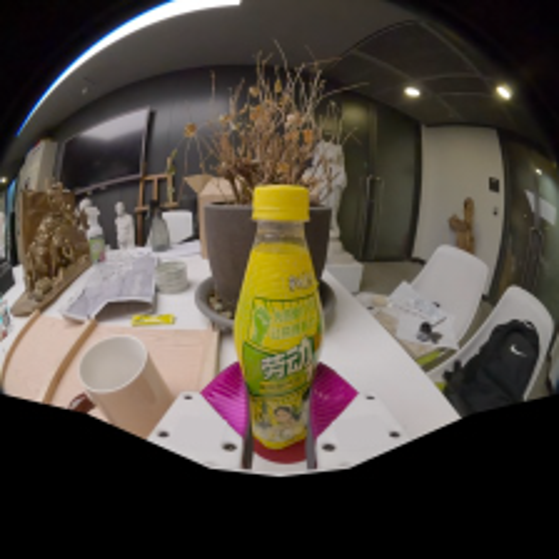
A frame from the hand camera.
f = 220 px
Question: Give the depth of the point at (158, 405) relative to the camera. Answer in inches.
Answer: ~6.1 in

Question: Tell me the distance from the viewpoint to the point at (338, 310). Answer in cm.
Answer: ~44.1 cm

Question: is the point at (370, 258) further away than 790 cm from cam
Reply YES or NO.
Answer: NO

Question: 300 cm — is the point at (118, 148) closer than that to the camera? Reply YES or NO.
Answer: YES

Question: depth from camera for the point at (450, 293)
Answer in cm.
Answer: ~85.8 cm

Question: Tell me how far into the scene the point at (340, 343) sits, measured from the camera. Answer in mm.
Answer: ~343 mm

